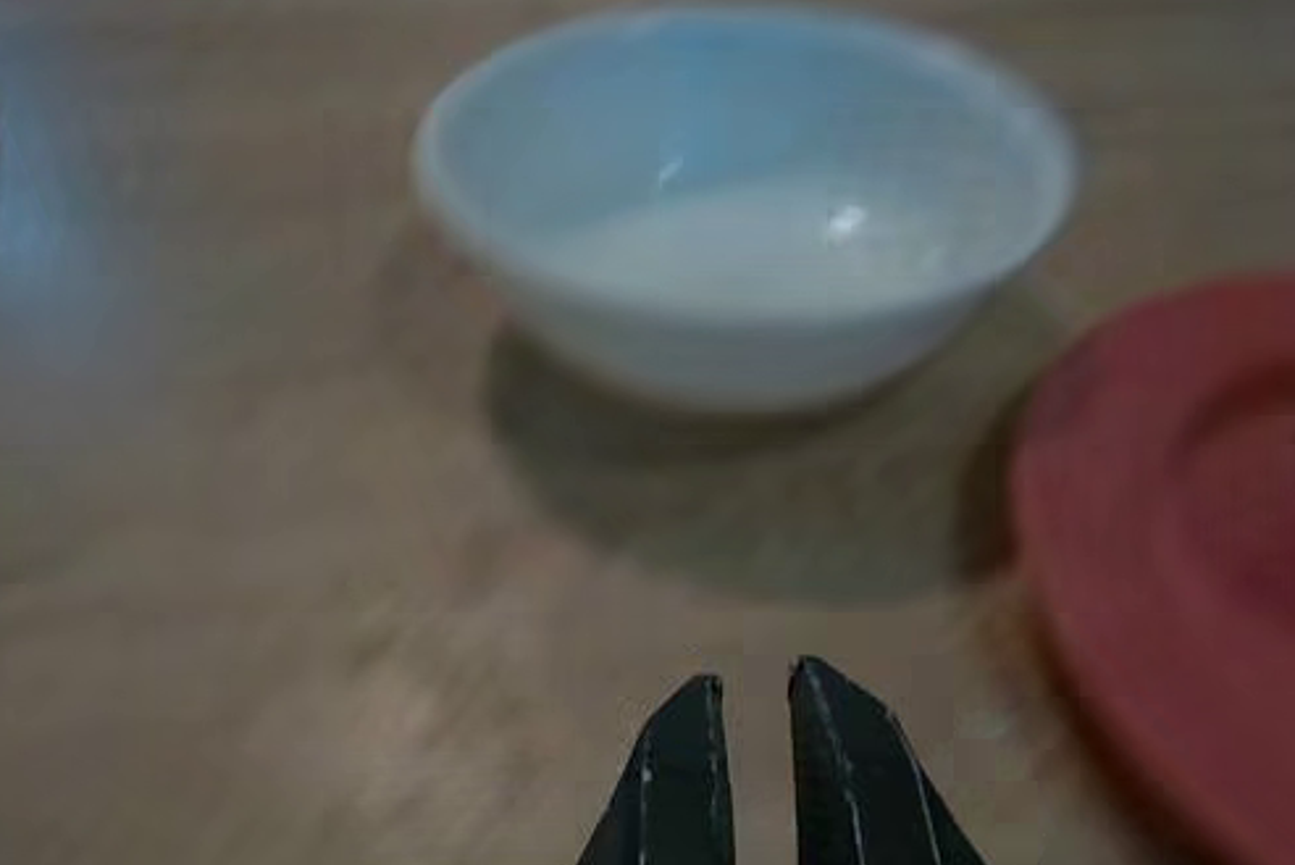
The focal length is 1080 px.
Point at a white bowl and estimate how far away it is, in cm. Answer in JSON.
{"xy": [744, 209], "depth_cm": 30.3}
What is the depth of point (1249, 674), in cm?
19.8
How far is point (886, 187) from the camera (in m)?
0.289
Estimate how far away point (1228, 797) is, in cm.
17.3
